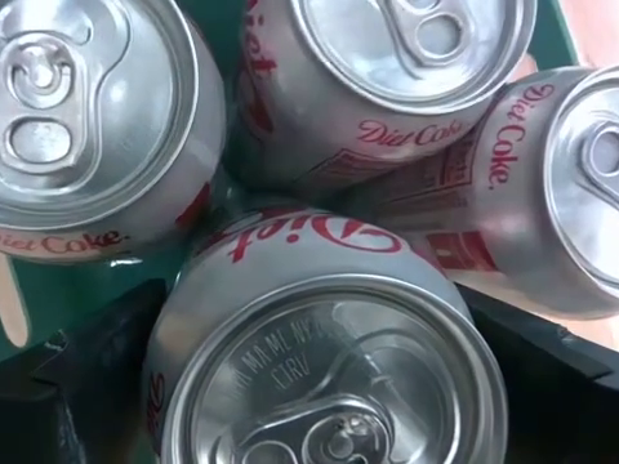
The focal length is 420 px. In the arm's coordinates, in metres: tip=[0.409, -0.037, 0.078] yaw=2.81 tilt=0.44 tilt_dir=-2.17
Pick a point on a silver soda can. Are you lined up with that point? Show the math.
Silver soda can: pixel (321, 362)
Going straight down, the gripper lands at: (308, 302)
Gap right in the picture: about -0.006 m, after correcting for the viewing angle (in raw pixels, the point is right of the landing spot)
Gap up in the picture: about -0.006 m
Picture right, in the arm's axes = (cos(yaw), sin(yaw)) = (cos(2.81), sin(2.81)) = (-0.946, 0.326)
Picture up, in the arm's axes = (-sin(yaw), cos(yaw)) = (-0.326, -0.946)
Move = gap right * picture right + gap up * picture up = -0.006 * (-0.946, 0.326) + (-0.006) * (-0.326, -0.946) = (0.008, 0.004) m
Goal = tip + move = (0.409, -0.037) + (0.008, 0.004) = (0.417, -0.033) m
Length of the move = sqrt(0.008^2 + 0.004^2) = 0.009 m
Lined up (within 0.02 m)? 0.009 < 0.02, so yes
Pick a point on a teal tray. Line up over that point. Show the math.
Teal tray: pixel (63, 290)
Going straight down, the gripper lands at: (308, 302)
Gap right in the picture: about -0.087 m
Gap up in the picture: about -0.002 m
Picture right, in the arm's axes = (cos(yaw), sin(yaw)) = (cos(2.81), sin(2.81)) = (-0.946, 0.326)
Picture up, in the arm's axes = (-sin(yaw), cos(yaw)) = (-0.326, -0.946)
Move = gap right * picture right + gap up * picture up = -0.087 * (-0.946, 0.326) + (-0.002) * (-0.326, -0.946) = (0.083, -0.026) m
Goal = tip + move = (0.409, -0.037) + (0.083, -0.026) = (0.492, -0.063) m
Length of the move = sqrt(0.083^2 + (-0.026)^2) = 0.087 m
Lined up before moving (within 0.02 m)? 0.087 >= 0.02, so no
